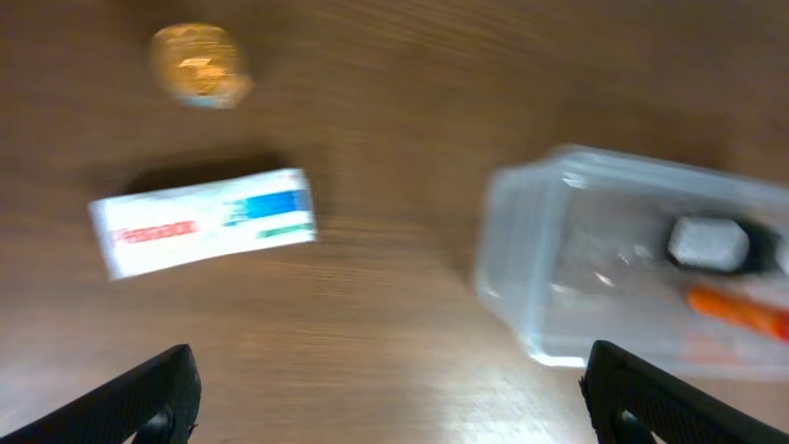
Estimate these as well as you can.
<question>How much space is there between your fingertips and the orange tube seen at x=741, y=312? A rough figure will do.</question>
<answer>41cm</answer>
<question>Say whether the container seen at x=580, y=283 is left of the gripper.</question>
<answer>No</answer>
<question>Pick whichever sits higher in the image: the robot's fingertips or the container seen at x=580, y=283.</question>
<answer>The container seen at x=580, y=283</answer>
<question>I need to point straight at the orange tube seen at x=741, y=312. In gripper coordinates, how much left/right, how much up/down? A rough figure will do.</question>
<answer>Right 31cm, down 16cm</answer>
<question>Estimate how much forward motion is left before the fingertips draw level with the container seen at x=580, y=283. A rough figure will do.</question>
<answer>23cm</answer>
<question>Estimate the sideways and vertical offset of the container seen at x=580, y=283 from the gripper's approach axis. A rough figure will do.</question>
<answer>Right 17cm, down 14cm</answer>
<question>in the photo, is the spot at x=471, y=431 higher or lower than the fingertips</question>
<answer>Lower</answer>
